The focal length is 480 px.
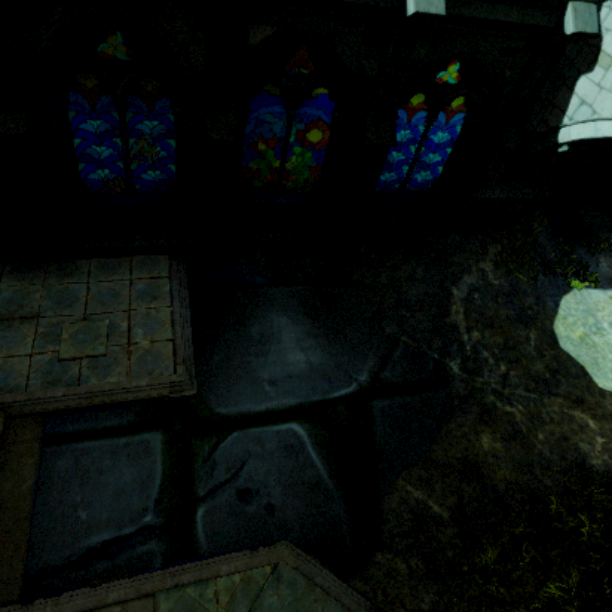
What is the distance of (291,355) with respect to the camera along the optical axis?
32.7 ft

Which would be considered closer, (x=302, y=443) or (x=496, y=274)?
(x=302, y=443)

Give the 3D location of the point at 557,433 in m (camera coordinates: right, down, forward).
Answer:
(4.98, 2.44, 9.67)

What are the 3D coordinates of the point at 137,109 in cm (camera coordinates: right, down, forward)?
(-714, -841, 1939)

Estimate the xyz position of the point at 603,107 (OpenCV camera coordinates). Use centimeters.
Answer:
(554, -371, 832)

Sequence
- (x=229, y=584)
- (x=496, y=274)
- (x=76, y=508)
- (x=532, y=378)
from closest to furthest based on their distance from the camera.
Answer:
(x=229, y=584)
(x=76, y=508)
(x=532, y=378)
(x=496, y=274)

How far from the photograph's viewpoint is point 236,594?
7.16 meters

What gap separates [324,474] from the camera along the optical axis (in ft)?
28.4

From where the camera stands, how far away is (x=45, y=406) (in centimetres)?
832

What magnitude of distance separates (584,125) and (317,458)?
806 cm

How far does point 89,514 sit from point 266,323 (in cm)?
454

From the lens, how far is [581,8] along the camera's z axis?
25.7 ft

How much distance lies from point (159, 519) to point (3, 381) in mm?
3534

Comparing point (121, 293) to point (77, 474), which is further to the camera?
point (121, 293)

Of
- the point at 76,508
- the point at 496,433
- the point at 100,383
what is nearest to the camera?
the point at 76,508

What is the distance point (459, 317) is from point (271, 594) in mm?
6545

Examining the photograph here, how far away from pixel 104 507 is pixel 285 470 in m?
2.86

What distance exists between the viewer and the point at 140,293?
9.89 meters

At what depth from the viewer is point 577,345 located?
36.5 ft

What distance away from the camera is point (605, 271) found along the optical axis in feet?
42.0

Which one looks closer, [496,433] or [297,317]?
[496,433]

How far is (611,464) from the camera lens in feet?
30.3

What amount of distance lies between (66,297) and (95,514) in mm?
4088
